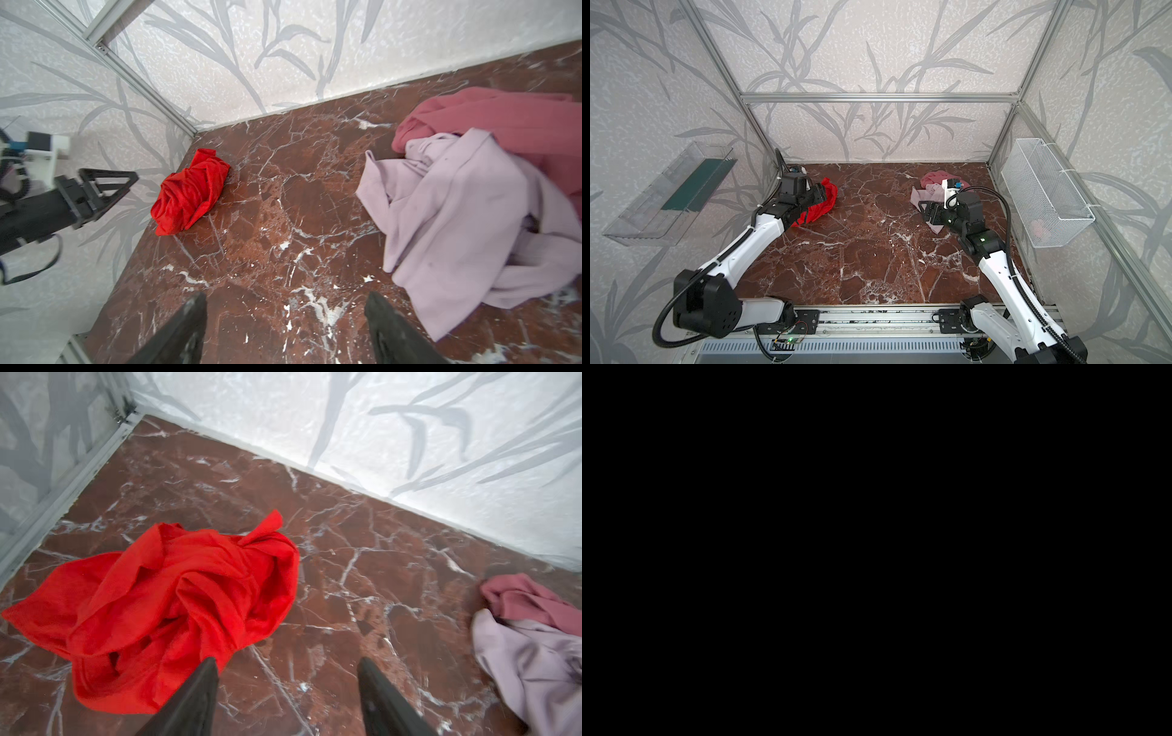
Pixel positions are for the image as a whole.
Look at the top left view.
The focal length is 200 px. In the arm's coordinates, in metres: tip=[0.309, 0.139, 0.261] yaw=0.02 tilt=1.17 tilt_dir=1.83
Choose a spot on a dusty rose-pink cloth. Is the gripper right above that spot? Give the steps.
Dusty rose-pink cloth: pixel (504, 116)
Spot straight below the gripper: (374, 329)
Error right in the picture ≈ 0.211 m
Error up in the picture ≈ 0.187 m
Picture right, in the arm's axes = (cos(yaw), sin(yaw)) = (cos(0.02), sin(0.02)) = (1.000, 0.020)
Picture up, in the arm's axes = (-sin(yaw), cos(yaw)) = (-0.020, 1.000)
Move = error right × picture right + error up × picture up = 0.211 × (1.000, 0.020) + 0.187 × (-0.020, 1.000) = (0.207, 0.191) m
Target = tip + move = (0.309, 0.139) + (0.207, 0.191) = (0.516, 0.330) m
Length of the move = √(0.207² + 0.191²) = 0.282 m
Lined up (within 0.02 m)? 0.282 ≥ 0.02, so no
